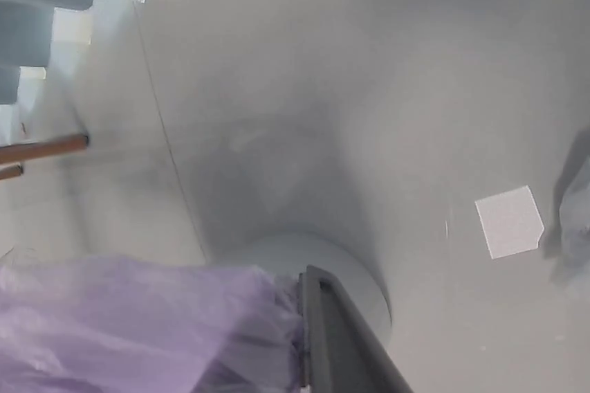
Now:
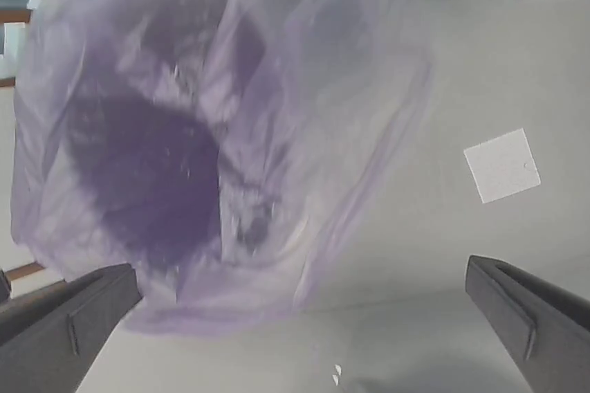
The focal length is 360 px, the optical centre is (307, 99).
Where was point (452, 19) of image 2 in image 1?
[495, 279]
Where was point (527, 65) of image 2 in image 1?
[569, 341]
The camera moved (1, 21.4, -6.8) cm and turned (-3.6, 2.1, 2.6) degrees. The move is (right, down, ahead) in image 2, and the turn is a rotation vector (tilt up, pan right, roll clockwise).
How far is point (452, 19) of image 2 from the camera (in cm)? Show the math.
In image 1: (495, 279)
Lens distortion: too large to triangulate
Estimated depth: about 35.3 cm
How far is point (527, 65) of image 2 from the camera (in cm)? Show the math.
In image 1: (569, 341)
Lens distortion: too large to triangulate
Estimated depth: about 31.6 cm
